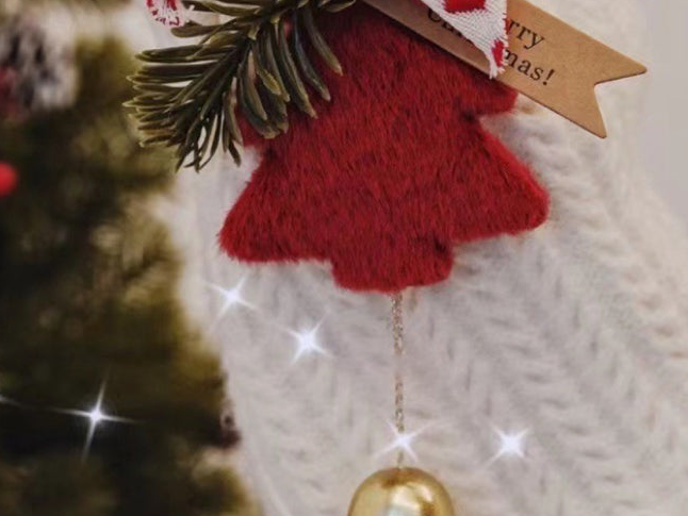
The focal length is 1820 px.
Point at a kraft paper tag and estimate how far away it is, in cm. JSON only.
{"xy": [527, 53], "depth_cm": 44.4}
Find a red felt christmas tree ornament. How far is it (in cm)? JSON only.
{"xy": [341, 117], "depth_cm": 45.0}
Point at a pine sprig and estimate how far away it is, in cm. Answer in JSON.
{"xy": [242, 57], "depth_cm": 44.1}
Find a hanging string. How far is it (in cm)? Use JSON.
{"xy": [398, 364], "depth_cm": 47.9}
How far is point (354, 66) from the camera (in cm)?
45.2
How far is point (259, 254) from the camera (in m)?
0.462
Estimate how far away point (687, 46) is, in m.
0.540
